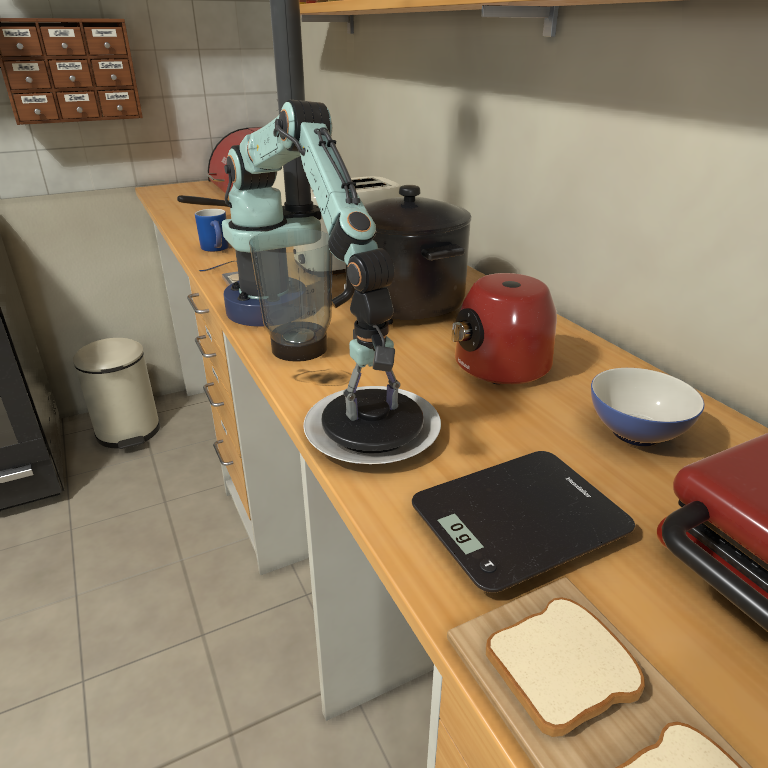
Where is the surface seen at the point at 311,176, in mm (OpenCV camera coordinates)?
(-99, -283, 821)

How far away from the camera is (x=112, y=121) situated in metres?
2.14

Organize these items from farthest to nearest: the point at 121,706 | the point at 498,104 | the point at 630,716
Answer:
the point at 121,706, the point at 498,104, the point at 630,716

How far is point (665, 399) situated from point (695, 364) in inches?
5.97

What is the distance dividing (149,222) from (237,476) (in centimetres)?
119.2

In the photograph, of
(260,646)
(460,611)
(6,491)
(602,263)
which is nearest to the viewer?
(460,611)

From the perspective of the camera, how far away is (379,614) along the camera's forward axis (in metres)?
1.34

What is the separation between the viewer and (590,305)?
1186 mm

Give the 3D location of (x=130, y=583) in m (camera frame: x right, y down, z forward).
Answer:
(-0.754, 0.594, 1.791)

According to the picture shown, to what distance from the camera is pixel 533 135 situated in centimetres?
122.0

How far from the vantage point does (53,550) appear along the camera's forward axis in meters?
1.90

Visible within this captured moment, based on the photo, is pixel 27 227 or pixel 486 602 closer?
pixel 486 602

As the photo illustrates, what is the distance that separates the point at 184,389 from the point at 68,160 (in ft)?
3.42

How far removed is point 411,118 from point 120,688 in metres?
1.65

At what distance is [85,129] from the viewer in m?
2.12

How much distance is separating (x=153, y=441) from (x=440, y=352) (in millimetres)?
1682

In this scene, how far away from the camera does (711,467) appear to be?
2.052 feet

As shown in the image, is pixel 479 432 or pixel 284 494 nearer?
pixel 479 432

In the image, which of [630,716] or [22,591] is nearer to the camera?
[630,716]

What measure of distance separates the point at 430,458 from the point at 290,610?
3.542ft

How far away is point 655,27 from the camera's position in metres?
0.93

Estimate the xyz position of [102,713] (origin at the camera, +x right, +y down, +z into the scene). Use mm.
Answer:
(-679, 794, 1451)

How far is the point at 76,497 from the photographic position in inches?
83.46
